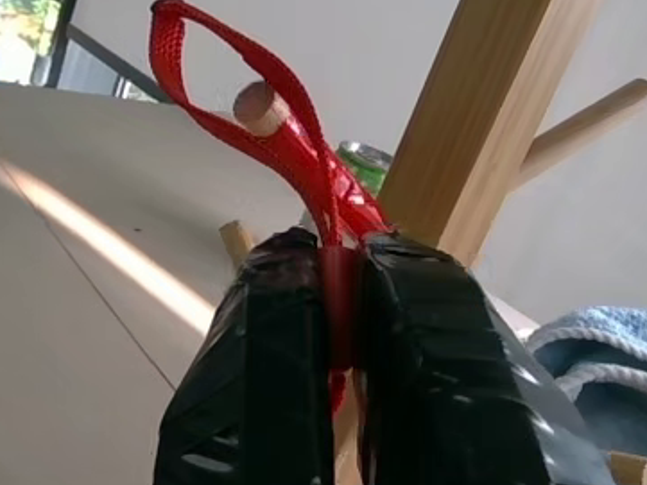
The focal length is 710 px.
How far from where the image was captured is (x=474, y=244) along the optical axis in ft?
0.575

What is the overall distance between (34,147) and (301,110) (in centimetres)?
51.4

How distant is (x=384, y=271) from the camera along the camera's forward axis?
0.079 meters

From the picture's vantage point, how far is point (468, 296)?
7.6 cm

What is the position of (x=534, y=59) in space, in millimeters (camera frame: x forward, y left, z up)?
(157, -46, 40)

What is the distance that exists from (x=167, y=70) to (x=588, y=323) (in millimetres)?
328

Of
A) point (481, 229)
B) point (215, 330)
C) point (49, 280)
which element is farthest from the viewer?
point (49, 280)

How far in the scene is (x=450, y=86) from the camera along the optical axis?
16.1 centimetres

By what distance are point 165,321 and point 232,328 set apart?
0.339 meters

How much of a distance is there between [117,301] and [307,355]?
353mm

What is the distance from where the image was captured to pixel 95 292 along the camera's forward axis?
400 mm

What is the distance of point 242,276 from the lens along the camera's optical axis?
80mm

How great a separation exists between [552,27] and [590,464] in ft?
0.382

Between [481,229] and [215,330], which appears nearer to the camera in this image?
[215,330]

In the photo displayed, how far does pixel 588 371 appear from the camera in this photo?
0.363m

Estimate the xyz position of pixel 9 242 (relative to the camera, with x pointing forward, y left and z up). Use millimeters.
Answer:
(413, 189, 0)

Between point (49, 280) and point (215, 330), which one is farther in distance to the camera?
point (49, 280)

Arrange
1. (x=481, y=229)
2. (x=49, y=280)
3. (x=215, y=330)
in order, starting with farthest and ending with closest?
1. (x=49, y=280)
2. (x=481, y=229)
3. (x=215, y=330)

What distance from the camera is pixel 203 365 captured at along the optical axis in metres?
0.070

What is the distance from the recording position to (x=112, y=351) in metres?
0.357

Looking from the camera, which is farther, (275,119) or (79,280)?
(79,280)

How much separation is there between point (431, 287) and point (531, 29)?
97 mm

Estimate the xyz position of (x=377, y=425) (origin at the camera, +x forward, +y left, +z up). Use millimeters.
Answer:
(75, -5, -19)
